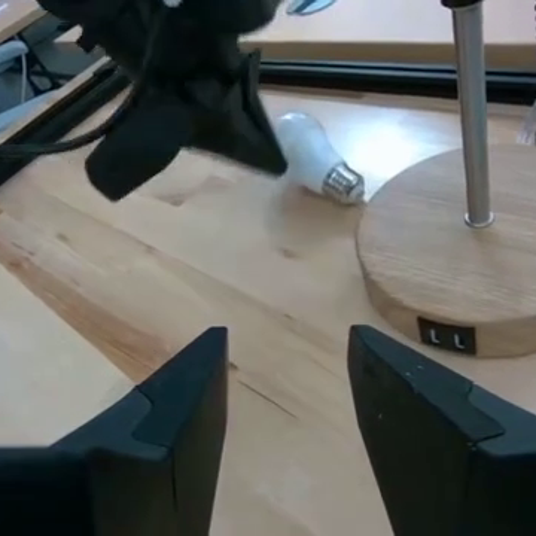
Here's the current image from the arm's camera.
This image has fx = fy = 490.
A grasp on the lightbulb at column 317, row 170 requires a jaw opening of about 3.8 centimeters.
